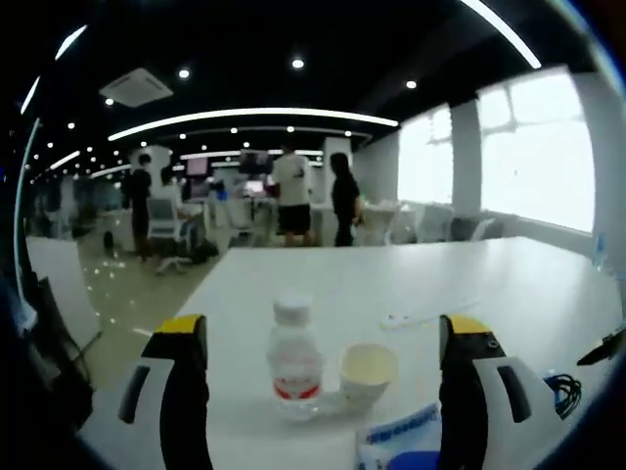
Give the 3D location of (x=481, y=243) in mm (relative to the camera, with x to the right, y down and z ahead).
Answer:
(1047, 90, 1061)

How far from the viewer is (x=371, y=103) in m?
3.408

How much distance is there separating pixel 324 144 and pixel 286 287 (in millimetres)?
5558

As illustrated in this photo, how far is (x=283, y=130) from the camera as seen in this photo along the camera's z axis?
5168 millimetres

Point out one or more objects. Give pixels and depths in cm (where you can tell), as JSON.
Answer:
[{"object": "little paper cup", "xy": [369, 371], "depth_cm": 18.3}, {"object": "water bottle", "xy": [293, 358]}, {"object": "table", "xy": [460, 284], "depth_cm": 53.3}]

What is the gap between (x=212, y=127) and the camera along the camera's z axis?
4037mm

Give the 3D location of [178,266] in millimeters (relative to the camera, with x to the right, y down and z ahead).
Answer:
(-1904, 496, 2258)

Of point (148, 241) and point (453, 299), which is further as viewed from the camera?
point (148, 241)

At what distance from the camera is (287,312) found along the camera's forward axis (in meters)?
0.148

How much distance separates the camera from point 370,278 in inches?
24.33

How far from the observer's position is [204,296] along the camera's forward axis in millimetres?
453

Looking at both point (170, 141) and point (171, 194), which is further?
point (170, 141)

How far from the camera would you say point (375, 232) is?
10.463ft

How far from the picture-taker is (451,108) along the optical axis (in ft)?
7.949

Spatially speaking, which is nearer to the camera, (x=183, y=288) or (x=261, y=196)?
(x=183, y=288)

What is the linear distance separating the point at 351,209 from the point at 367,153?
13.896 feet

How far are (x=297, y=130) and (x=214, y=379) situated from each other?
565.3 cm

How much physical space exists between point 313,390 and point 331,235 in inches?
115.49
